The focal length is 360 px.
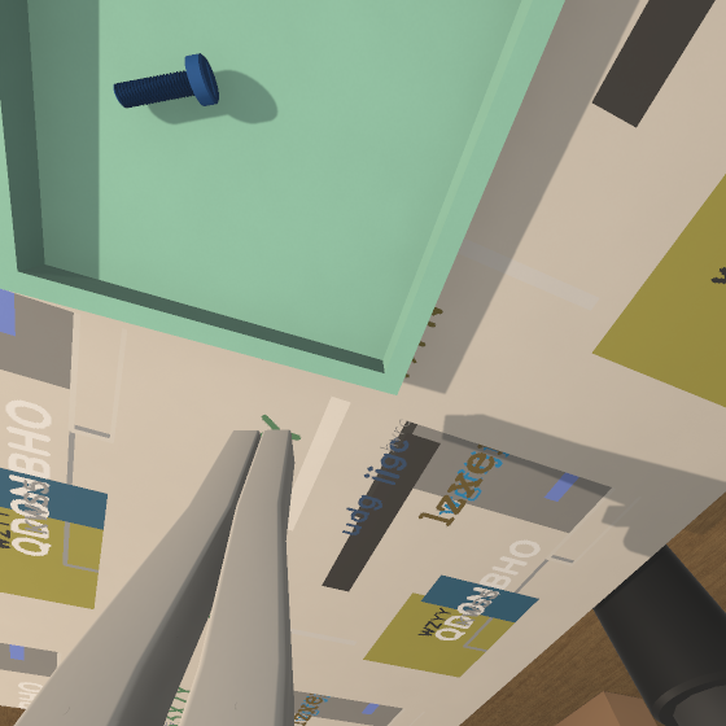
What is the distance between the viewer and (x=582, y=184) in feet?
0.41

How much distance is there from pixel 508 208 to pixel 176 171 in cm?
11.2

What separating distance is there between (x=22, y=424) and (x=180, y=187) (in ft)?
0.44

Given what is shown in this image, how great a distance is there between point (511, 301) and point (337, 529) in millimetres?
148

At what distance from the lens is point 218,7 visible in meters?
0.10

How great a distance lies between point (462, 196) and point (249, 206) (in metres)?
0.07

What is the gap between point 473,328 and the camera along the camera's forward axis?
0.481ft

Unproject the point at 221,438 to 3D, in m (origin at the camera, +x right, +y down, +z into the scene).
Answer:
(-0.067, 0.036, 0.169)

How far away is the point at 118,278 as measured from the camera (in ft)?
0.43

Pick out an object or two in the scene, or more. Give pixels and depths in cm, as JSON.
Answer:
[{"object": "bolt", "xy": [171, 86], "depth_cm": 10.0}, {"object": "tray", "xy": [262, 176], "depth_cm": 11.8}]

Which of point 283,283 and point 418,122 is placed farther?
point 283,283

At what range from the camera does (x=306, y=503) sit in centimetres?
18.9

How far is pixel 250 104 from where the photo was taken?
109mm

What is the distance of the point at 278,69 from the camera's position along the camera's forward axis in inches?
4.15

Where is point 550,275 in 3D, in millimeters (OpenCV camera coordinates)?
(72, -33, 137)

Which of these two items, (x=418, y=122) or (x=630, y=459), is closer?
(x=418, y=122)

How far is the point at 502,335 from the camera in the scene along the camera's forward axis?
0.15 m

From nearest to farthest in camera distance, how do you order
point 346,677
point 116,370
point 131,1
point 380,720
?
point 131,1, point 116,370, point 346,677, point 380,720
